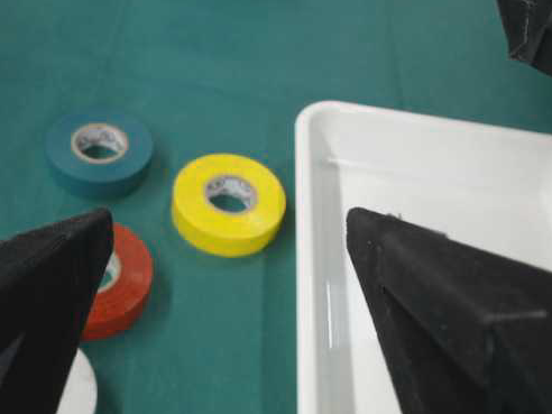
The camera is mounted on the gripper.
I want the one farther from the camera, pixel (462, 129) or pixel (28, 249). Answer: pixel (462, 129)
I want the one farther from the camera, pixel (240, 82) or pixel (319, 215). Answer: pixel (240, 82)
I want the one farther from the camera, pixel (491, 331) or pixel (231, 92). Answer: pixel (231, 92)
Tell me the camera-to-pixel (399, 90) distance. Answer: 23.7 inches
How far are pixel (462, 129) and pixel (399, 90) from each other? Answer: 3.8 inches
